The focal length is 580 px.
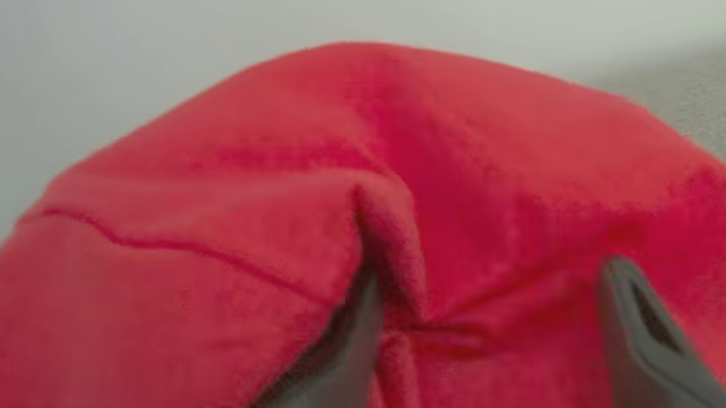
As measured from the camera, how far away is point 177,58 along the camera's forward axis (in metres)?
0.29

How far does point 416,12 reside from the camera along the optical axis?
0.31 m

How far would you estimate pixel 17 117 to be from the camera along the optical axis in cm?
29.2

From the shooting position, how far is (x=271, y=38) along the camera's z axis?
0.986 feet

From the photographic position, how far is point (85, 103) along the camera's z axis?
29.6cm

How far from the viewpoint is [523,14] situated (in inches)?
13.14

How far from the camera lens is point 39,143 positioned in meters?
0.31
